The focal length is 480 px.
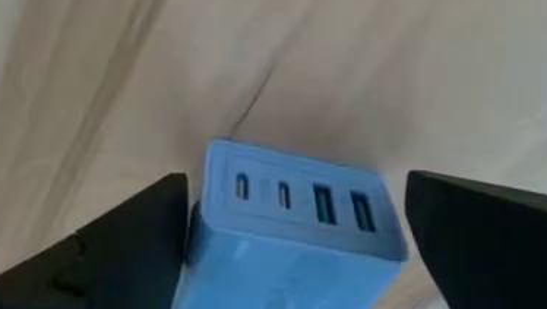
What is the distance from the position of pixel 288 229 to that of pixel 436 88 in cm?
4.5

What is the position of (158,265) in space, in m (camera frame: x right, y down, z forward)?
(-0.021, 0.020, 0.086)

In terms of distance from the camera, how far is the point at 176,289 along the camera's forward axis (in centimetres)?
9.9

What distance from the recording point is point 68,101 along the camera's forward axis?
103 mm

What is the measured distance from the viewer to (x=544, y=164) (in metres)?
0.12

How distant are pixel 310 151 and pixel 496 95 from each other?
1.72 inches

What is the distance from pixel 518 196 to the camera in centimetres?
8.3

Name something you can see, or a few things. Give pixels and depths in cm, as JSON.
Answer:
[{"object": "pale blue charger block", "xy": [290, 262], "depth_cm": 9.3}, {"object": "table", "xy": [12, 27], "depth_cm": 9.1}]

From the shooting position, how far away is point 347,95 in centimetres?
10.5

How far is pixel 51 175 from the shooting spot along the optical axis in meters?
0.12

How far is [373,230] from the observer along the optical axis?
0.328ft

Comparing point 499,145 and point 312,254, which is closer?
point 312,254

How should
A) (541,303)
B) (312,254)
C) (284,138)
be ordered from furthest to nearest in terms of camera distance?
1. (284,138)
2. (312,254)
3. (541,303)

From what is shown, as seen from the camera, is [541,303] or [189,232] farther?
[189,232]

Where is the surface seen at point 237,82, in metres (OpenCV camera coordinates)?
(-0.008, -0.016, 0.102)

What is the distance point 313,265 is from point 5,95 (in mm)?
75

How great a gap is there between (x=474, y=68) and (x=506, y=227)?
0.04 metres

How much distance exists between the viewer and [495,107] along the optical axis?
109 millimetres
